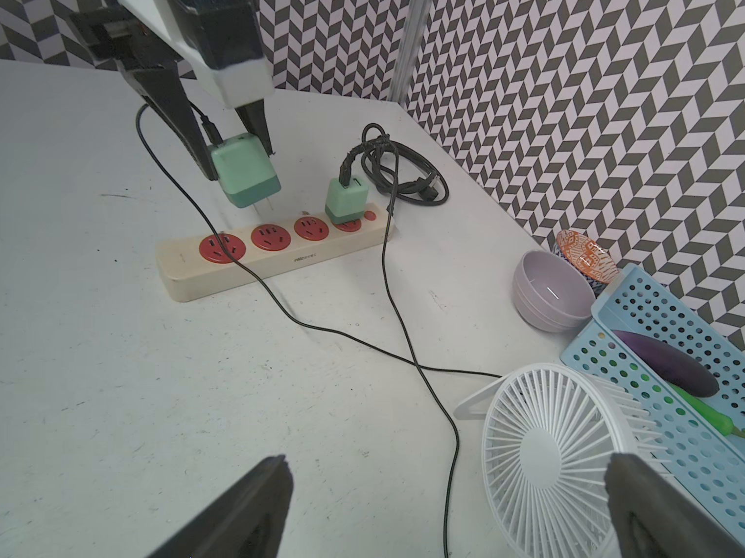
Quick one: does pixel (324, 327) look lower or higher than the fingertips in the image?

higher

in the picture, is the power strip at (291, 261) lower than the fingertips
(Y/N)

N

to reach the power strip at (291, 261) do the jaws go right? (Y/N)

N

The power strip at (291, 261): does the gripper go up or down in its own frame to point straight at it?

down

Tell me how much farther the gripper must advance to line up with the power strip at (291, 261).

10.4 inches

